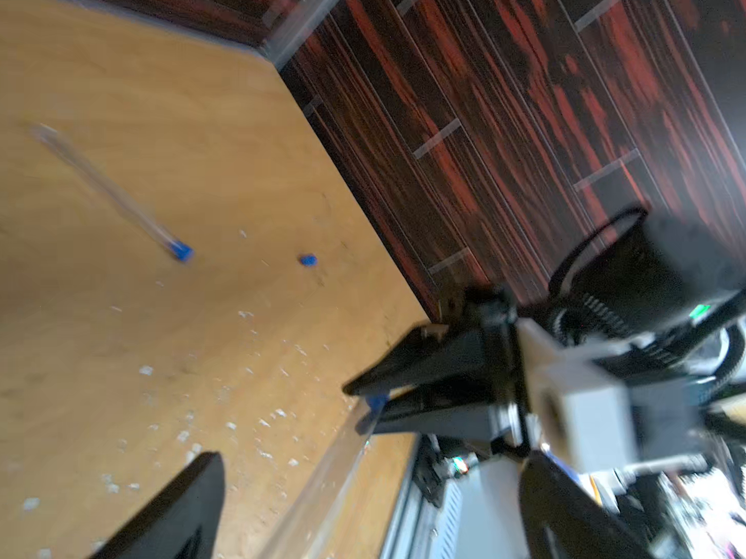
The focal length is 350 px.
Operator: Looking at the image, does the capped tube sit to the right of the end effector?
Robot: no
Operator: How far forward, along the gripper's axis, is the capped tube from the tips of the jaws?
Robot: 27.9 centimeters
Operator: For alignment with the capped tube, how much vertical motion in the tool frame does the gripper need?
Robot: 0.2 centimeters up
